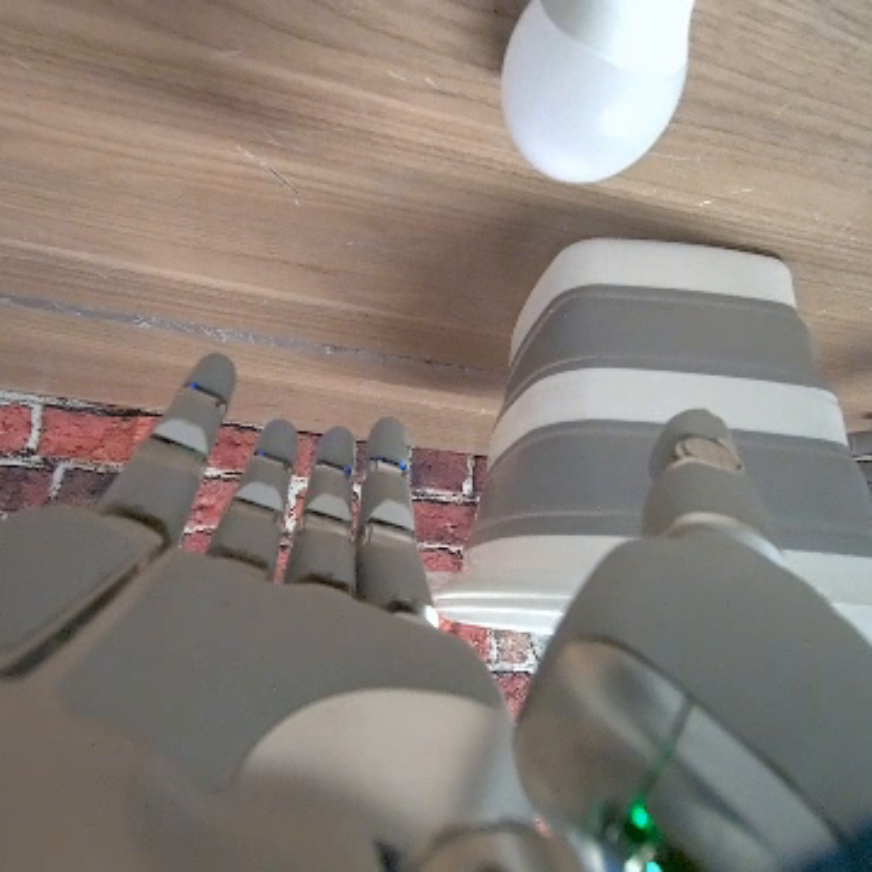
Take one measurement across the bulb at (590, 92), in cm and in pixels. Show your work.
True span ≈ 5.6 cm
Edge pixels: (502, 92), (681, 92)
Apparent span = 681 - 502 = 179 px
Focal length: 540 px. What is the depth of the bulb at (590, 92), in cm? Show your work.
Distance = focal length × true span / apparent span = 540 × 5.6 / 179 = 16.9 cm
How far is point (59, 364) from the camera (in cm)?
55.7
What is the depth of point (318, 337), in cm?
45.4
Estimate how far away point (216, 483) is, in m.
0.694
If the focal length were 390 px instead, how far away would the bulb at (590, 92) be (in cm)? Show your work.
Distance = focal length × true span / apparent span = 390 × 5.6 / 179 = 12.2 cm
